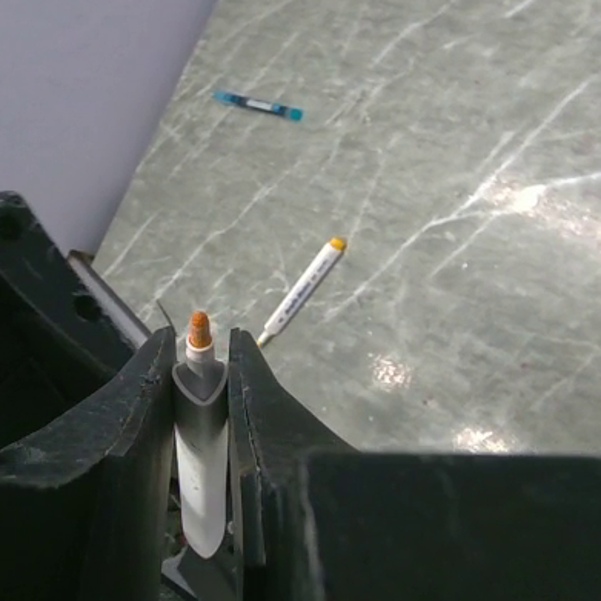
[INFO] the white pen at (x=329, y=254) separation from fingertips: 0.328 metres
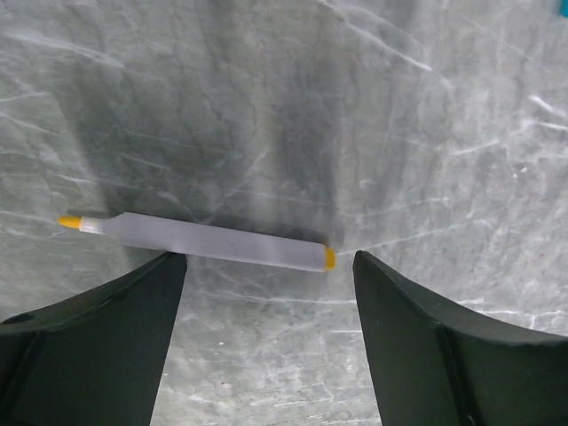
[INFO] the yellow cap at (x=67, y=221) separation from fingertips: 0.078 metres
